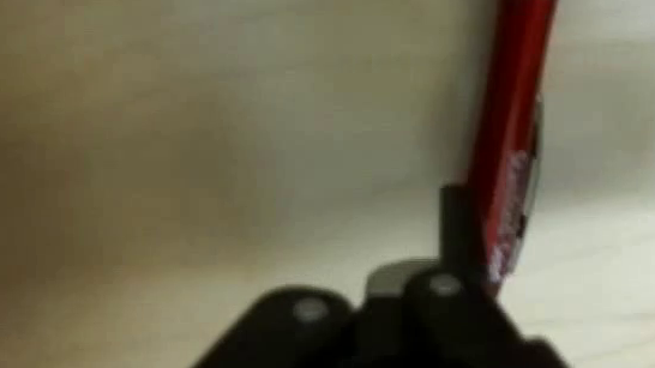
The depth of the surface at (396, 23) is 0.177 m.
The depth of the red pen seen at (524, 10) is 0.164 m.
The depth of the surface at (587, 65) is 0.179 m.
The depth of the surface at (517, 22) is 0.166 m.
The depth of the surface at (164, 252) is 0.205 m.
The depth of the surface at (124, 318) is 0.213 m.
